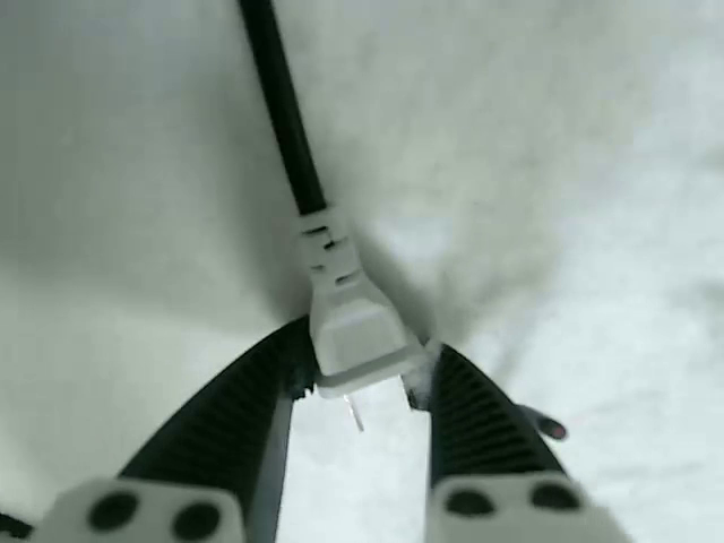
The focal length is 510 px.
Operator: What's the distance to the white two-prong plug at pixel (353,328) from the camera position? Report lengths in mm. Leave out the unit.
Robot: 114
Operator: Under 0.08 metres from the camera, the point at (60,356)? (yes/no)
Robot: no
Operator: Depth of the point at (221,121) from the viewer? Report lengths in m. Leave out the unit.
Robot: 0.094
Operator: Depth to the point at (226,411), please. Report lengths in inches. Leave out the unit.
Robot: 3.9
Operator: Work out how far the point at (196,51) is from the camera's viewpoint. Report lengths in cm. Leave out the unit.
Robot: 8.7
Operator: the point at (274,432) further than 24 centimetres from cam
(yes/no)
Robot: no
